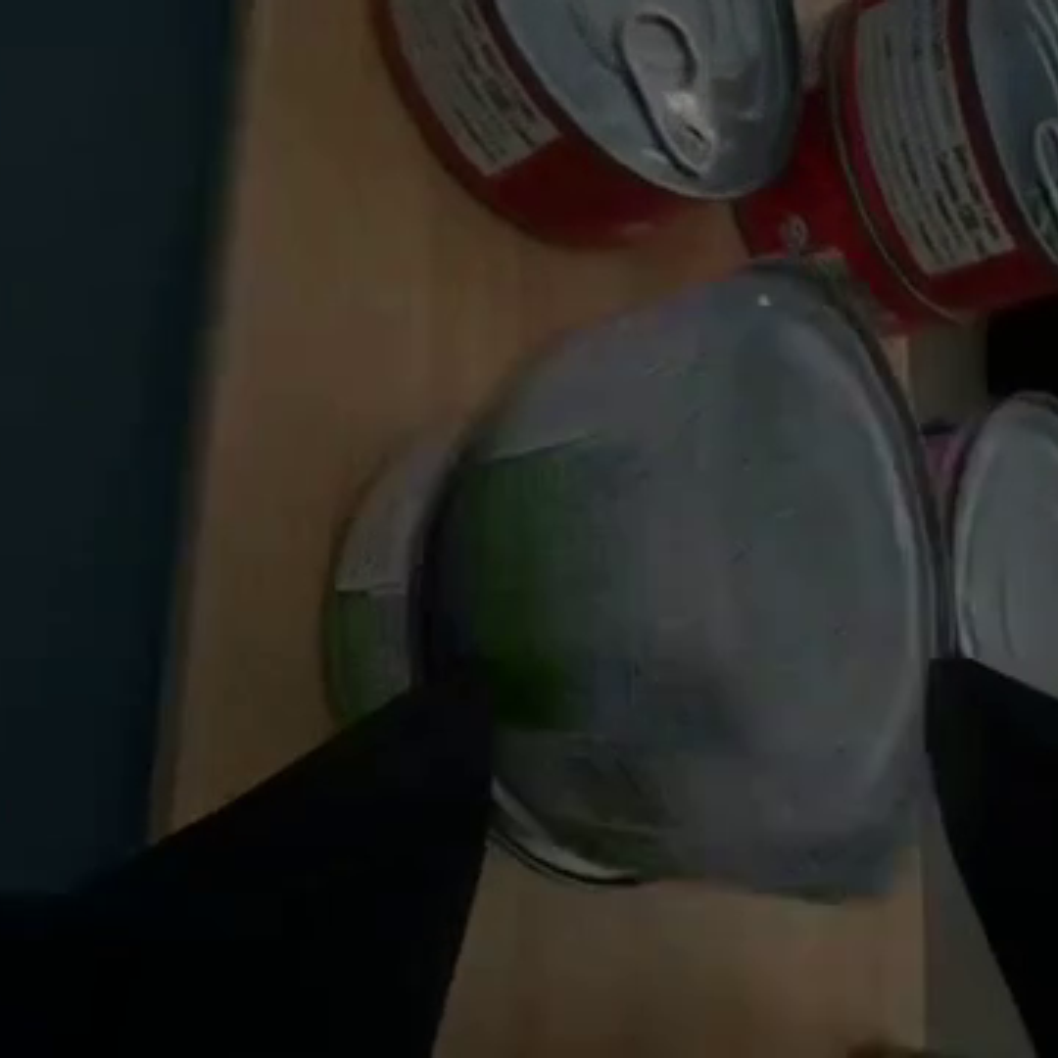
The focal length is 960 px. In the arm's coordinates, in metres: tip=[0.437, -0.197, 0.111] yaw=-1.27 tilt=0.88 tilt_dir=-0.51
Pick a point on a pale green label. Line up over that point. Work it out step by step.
Pale green label: at (530, 589)
Going straight down, the gripper lands at: (708, 696)
Offset right in the image ≈ -0.015 m
Offset up in the image ≈ 0.012 m
Image right, in the arm's axes = (cos(yaw), sin(yaw)) = (cos(-1.27), sin(-1.27)) = (0.296, -0.955)
Image up, in the arm's axes = (-sin(yaw), cos(yaw)) = (0.955, 0.296)
Move = offset right × image right + offset up × image up = -0.015 × (0.296, -0.955) + 0.012 × (0.955, 0.296) = (0.007, 0.018) m
New position = tip + move = (0.437, -0.197) + (0.007, 0.018) = (0.444, -0.179) m
Length of the move = √(0.007² + 0.018²) = 0.019 m
Lined up to begin with (within 0.02 m)? 0.019 < 0.02, so yes
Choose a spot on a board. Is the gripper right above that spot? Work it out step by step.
Board: at (274, 442)
Going straight down, the gripper lands at: (708, 696)
Offset right in the image ≈ -0.025 m
Offset up in the image ≈ 0.041 m
Image right, in the arm's axes = (cos(yaw), sin(yaw)) = (cos(-1.27), sin(-1.27)) = (0.296, -0.955)
Image up, in the arm's axes = (-sin(yaw), cos(yaw)) = (0.955, 0.296)
Move = offset right × image right + offset up × image up = -0.025 × (0.296, -0.955) + 0.041 × (0.955, 0.296) = (0.032, 0.036) m
New position = tip + move = (0.437, -0.197) + (0.032, 0.036) = (0.469, -0.161) m
Length of the move = √(0.032² + 0.036²) = 0.048 m
Lined up (within 0.02 m)? 0.048 ≥ 0.02, so no
